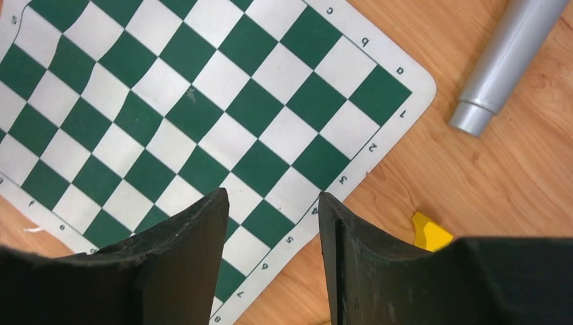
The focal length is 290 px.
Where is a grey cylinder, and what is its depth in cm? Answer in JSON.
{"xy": [503, 54], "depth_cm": 20.5}
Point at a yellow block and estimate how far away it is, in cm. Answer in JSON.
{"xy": [429, 233], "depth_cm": 23.1}
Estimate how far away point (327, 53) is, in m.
0.238
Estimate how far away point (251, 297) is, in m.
0.277
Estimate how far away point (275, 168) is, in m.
0.256
